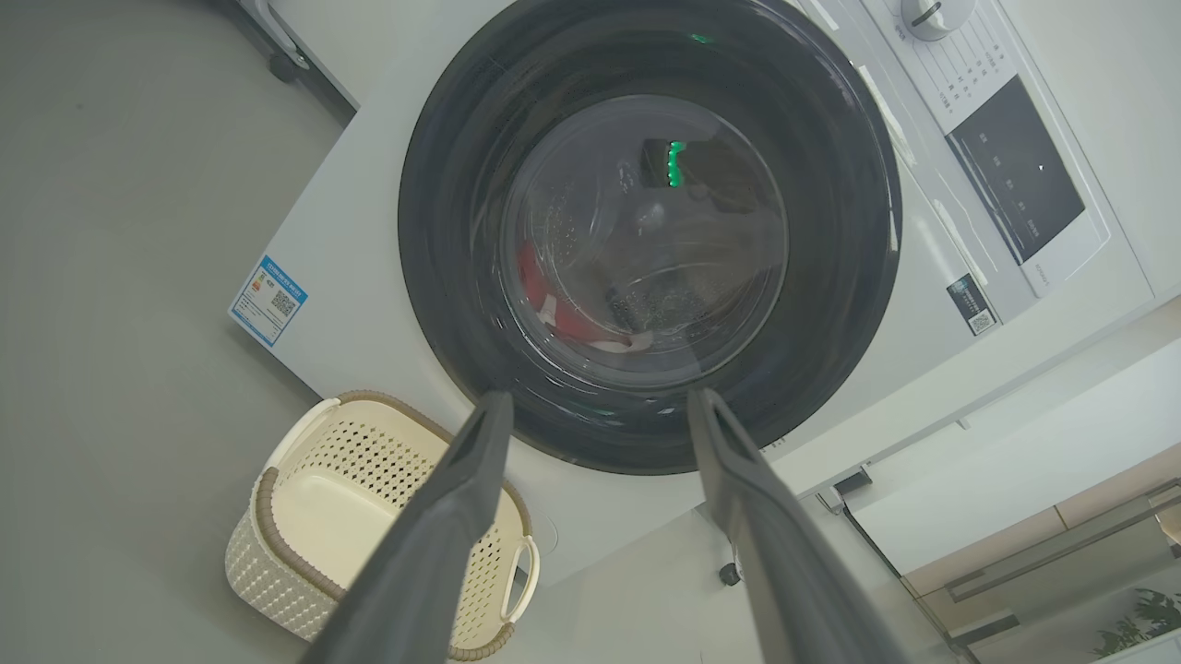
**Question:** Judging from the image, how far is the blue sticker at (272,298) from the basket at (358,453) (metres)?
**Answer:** About 0.194 m

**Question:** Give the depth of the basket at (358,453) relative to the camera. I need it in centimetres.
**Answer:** About 50.7 cm

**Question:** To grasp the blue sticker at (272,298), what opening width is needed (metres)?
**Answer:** About 0.060 m

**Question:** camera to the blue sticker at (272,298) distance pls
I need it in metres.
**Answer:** About 0.482 m

